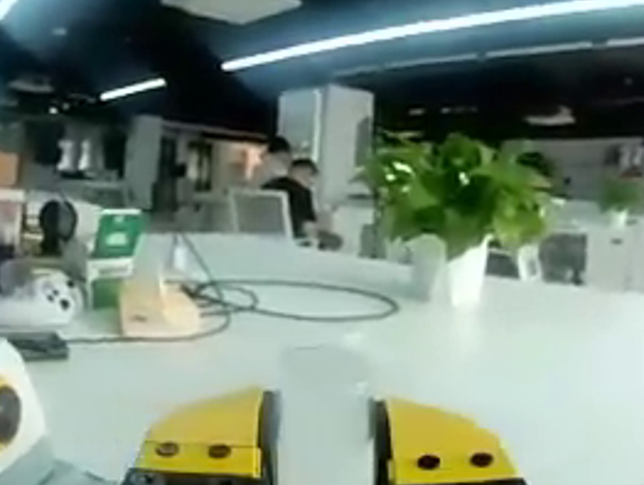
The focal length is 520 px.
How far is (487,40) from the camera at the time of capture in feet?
14.480

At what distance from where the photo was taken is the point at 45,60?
5.102 m

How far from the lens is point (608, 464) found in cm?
34.4

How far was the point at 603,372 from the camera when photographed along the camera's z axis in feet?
1.820

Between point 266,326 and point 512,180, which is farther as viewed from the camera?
point 512,180

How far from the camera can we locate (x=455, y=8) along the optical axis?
383.8 centimetres

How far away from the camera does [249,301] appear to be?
91.6cm

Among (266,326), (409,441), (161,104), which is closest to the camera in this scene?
(409,441)

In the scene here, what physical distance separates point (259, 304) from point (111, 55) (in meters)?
5.066

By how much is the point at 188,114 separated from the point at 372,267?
4742mm

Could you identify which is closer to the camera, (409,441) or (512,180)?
(409,441)

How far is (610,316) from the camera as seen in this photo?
84.1 centimetres

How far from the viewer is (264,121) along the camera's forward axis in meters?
5.715

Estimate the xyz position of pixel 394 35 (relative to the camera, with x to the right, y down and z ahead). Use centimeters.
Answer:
(63.5, -179.5, 427.3)

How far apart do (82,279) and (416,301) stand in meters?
0.598

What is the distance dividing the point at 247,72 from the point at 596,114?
4018 mm

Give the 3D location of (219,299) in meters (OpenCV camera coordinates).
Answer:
(-0.176, 0.101, 0.895)

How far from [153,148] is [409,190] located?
511.5cm

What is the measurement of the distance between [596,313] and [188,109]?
537.1 cm

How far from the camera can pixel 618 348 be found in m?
0.650

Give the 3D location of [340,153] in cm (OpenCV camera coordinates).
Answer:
(20.0, -95.3, 557.3)

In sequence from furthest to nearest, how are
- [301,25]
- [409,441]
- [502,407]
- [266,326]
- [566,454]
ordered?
1. [301,25]
2. [266,326]
3. [502,407]
4. [566,454]
5. [409,441]

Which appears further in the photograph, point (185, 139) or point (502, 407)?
point (185, 139)
